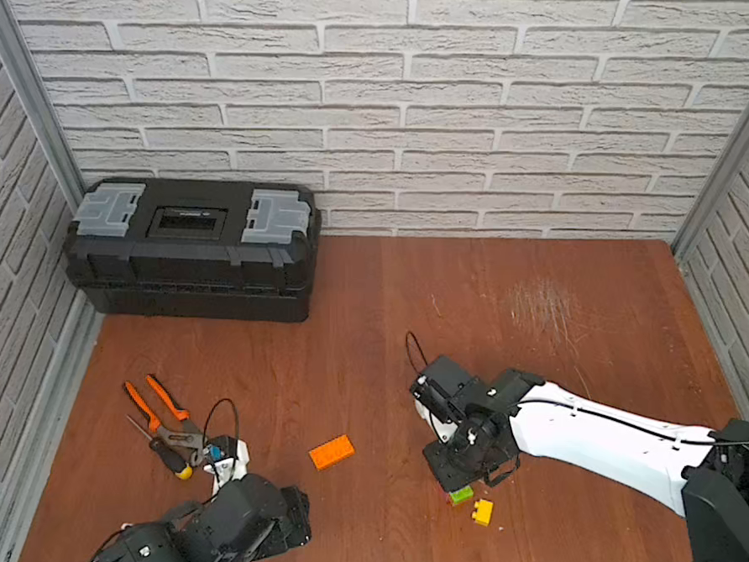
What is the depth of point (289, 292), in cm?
101.3
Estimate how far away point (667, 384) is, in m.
1.035
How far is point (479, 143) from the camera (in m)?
1.090
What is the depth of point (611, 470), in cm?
54.9
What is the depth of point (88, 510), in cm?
89.5
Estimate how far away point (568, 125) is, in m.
1.063
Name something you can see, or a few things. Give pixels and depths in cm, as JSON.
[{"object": "black plastic toolbox", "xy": [197, 248], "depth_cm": 98.4}, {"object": "orange lego brick", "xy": [339, 448], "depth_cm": 94.7}]
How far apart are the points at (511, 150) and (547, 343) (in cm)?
35.4
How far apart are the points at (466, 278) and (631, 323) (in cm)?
31.1
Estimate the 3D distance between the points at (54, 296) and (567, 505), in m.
0.939
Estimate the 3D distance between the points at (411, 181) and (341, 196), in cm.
13.7
